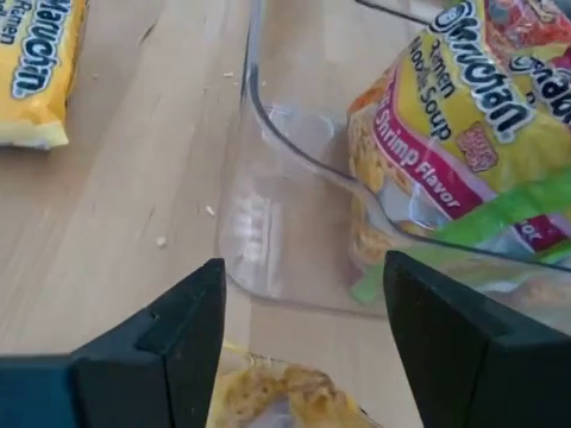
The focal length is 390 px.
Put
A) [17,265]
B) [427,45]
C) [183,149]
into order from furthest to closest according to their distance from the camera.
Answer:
[183,149] > [427,45] > [17,265]

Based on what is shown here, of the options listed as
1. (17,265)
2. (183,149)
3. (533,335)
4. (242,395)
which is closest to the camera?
(533,335)

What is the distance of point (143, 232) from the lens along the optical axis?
18.9cm

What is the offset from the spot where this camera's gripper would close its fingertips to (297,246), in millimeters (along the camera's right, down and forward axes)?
(4, -1, 107)

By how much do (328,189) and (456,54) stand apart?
0.341 ft

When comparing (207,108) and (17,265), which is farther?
(207,108)

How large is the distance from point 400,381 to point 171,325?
6.17 inches

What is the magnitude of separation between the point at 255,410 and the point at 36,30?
0.211 m

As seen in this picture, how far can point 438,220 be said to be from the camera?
0.180 meters

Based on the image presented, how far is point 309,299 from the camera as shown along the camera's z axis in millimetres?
199

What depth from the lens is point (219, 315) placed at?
9.5cm

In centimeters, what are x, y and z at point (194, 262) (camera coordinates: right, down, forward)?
(-4.5, 2.4, 18.9)

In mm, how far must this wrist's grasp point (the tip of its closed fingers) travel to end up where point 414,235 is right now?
92

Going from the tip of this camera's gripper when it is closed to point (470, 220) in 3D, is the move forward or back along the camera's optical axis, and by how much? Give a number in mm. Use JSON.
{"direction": "forward", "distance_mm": 60}

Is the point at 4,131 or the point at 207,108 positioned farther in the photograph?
the point at 207,108

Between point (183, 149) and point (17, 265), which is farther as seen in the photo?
point (183, 149)

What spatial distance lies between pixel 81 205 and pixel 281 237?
0.105 m

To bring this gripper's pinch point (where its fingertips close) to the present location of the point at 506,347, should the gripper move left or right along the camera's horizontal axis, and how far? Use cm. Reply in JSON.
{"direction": "right", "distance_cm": 3.2}

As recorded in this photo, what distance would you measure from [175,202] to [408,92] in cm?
13.3

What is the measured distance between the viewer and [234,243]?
203 millimetres

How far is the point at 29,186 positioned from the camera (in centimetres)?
18.2

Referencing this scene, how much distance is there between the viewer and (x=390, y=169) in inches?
7.69

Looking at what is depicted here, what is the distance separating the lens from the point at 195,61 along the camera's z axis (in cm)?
27.9

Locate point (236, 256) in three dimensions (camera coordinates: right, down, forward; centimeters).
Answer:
(-2.6, 2.2, 19.9)

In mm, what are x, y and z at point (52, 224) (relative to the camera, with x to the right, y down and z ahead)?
(-110, 5, 175)

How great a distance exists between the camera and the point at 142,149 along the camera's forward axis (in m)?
0.218

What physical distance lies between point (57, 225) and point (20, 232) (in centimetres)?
1.5
